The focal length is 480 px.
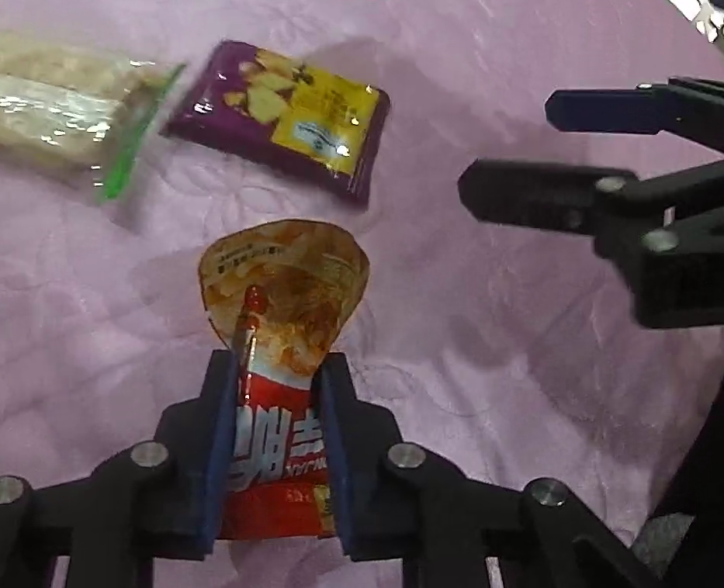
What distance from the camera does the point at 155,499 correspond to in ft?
0.225

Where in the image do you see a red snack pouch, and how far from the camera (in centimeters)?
[283, 309], 11.4 centimeters

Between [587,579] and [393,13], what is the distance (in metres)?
0.235

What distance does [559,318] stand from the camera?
0.539 ft

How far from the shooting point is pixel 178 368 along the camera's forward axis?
12.2 centimetres

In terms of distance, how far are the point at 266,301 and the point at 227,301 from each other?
0.010 metres

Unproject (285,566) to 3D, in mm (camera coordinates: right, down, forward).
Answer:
(-17, 73, 111)

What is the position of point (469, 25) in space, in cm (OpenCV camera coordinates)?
(6.3, -13.8, 22.1)

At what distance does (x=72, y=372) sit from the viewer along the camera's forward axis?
0.368 ft

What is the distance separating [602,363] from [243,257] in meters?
0.135

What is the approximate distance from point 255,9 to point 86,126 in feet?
0.320

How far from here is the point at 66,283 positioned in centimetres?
12.0

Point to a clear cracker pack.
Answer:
(31,100)

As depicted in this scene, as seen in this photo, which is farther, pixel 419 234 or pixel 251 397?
pixel 419 234

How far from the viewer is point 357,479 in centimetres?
7.9

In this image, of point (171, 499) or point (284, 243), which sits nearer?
point (171, 499)

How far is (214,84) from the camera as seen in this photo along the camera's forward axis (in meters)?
0.151

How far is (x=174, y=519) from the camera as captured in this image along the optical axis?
0.216 ft

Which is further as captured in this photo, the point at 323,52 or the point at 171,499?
the point at 323,52
